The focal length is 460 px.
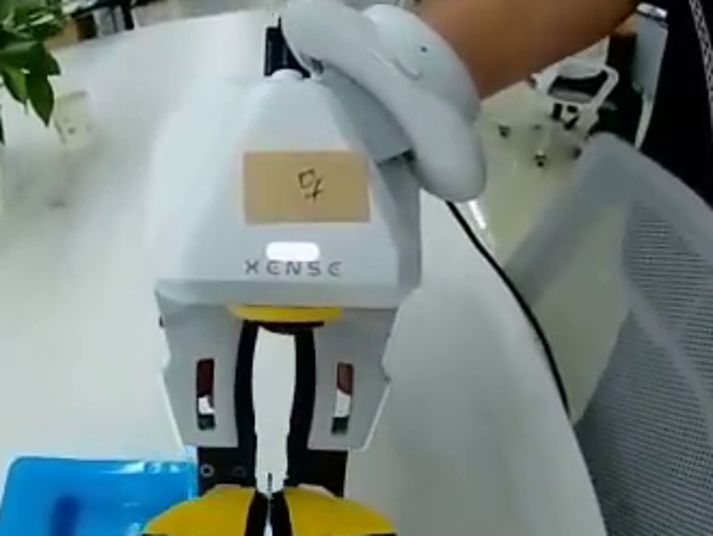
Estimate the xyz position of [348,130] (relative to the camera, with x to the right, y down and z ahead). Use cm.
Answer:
(-0.1, -3.0, 9.7)

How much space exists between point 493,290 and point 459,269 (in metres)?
0.039

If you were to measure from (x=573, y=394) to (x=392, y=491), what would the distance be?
0.633 feet

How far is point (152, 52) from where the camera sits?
1022 millimetres

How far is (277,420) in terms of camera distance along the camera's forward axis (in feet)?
0.969

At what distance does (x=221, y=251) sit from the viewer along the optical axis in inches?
3.49

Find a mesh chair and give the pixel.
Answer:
(709,411)

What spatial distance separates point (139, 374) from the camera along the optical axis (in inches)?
12.25

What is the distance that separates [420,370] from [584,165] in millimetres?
217

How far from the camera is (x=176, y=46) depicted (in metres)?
1.049

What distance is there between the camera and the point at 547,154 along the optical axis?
7.078ft

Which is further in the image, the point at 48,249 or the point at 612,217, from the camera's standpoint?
the point at 48,249

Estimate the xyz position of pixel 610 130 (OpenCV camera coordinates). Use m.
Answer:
(1.321, -0.686, 1.994)

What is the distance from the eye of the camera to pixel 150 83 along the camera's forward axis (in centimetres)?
82.1

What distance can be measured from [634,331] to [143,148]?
0.632 metres

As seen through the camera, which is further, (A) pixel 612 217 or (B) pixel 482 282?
(B) pixel 482 282

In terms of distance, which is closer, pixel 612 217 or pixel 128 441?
pixel 128 441

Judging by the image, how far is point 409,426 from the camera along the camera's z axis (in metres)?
0.297
